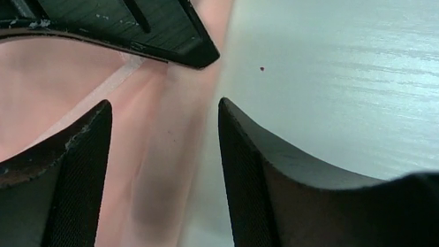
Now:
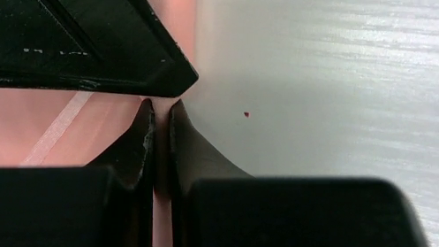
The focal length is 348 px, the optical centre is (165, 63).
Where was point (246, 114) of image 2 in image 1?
[262, 69]
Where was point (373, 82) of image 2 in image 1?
[366, 43]
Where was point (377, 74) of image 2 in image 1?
[370, 36]
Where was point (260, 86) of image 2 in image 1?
[274, 46]
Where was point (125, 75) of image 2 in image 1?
moved
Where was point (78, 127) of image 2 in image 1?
[121, 81]
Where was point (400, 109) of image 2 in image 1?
[387, 64]
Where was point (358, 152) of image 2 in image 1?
[351, 99]
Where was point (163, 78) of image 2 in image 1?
moved
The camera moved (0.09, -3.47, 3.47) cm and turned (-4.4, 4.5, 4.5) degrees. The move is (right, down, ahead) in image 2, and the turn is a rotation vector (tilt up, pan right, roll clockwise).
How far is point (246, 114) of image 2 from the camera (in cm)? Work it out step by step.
Match in image 1: (262, 69)
Lens distortion: small
Without the rotation = (262, 69) rotated by (4.4, -4.5, -4.5) degrees = (232, 36)
Parallax in y = 36 - 114 = -78 px
Pixels from centre = 36 - 63 = -27 px
Depth = (focal length * move down - pixels from centre * move ahead) / parallax = (348 * (-3.47) - (-27) * 3.47) / (-78) = (-1207.56 - (-93.69)) / (-78) = -1113.87 / (-78) = 14.3 cm
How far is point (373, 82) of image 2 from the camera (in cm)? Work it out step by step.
Match in image 1: (366, 43)
Lens distortion: small
Without the rotation = (366, 43) rotated by (4.4, -4.5, -4.5) degrees = (330, 3)
Parallax in y = 3 - 82 = -79 px
Pixels from centre = 3 - 63 = -60 px
Depth = (focal length * move down - pixels from centre * move ahead) / parallax = (348 * (-3.47) - (-60) * 3.47) / (-79) = (-1207.56 - (-208.2)) / (-79) = -999.36 / (-79) = 12.7 cm
